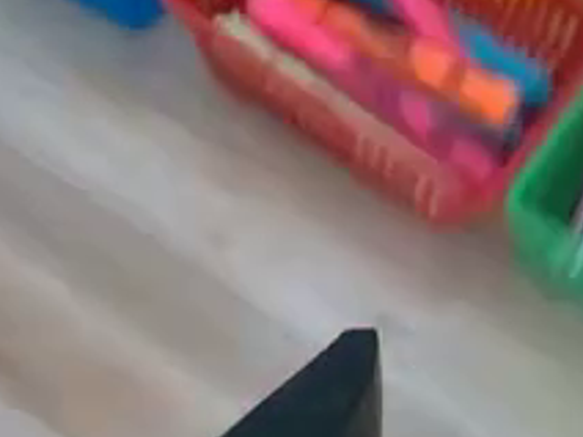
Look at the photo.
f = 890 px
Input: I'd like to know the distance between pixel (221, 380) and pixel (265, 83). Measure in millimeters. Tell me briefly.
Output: Somewhere around 115 mm.
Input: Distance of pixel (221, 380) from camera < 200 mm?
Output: No
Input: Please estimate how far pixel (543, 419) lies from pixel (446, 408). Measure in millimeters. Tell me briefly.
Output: Approximately 37 mm.
